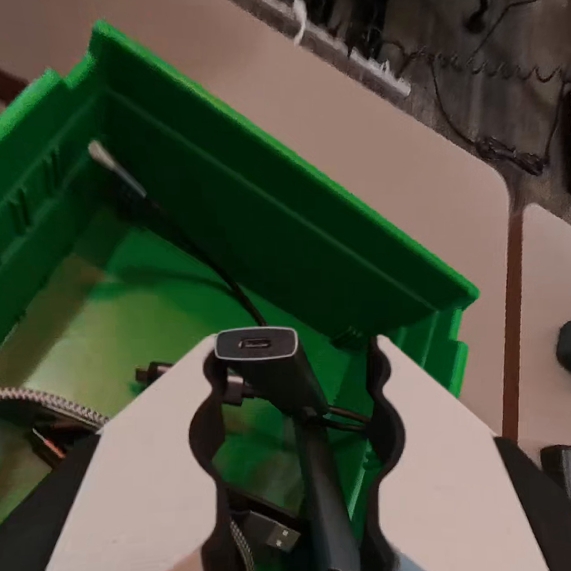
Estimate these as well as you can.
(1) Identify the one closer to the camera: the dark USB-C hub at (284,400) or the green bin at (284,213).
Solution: dark USB-C hub
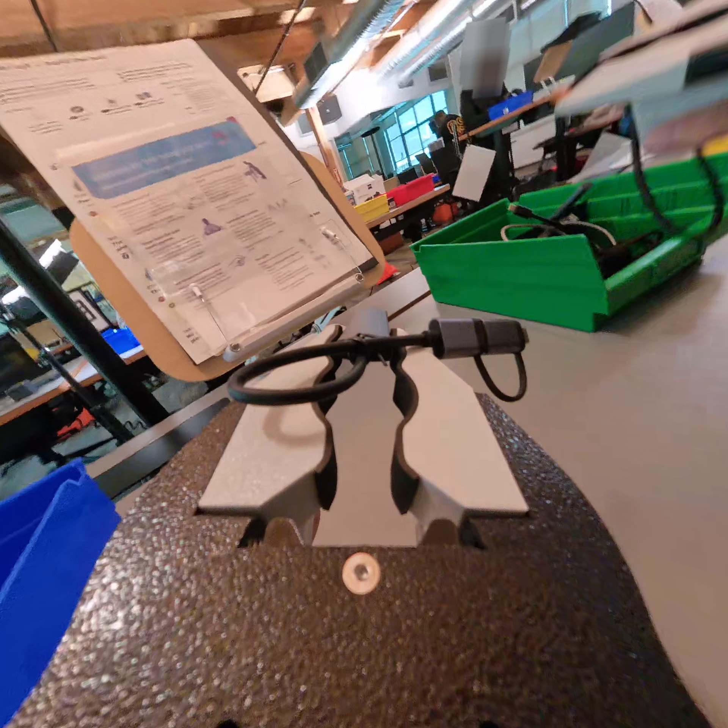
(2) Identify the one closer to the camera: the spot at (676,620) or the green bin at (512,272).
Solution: spot at (676,620)
